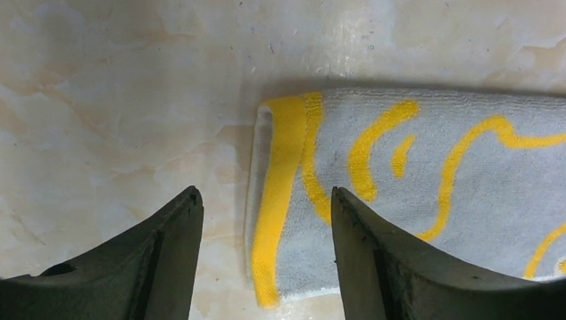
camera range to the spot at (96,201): 17.3 centimeters
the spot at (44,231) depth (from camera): 17.3 centimeters
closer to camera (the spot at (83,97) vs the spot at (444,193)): The spot at (83,97)
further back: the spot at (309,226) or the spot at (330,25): The spot at (309,226)
